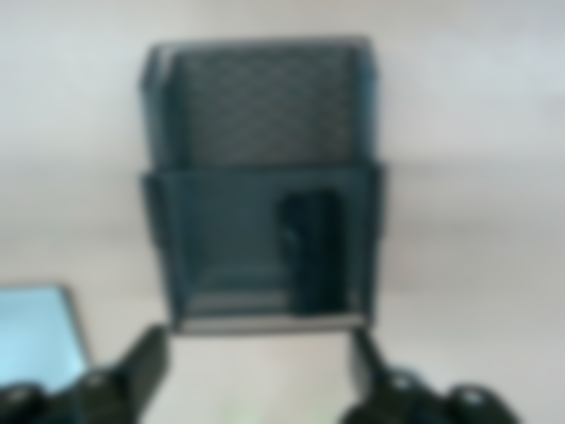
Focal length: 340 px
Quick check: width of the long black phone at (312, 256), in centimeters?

7.0

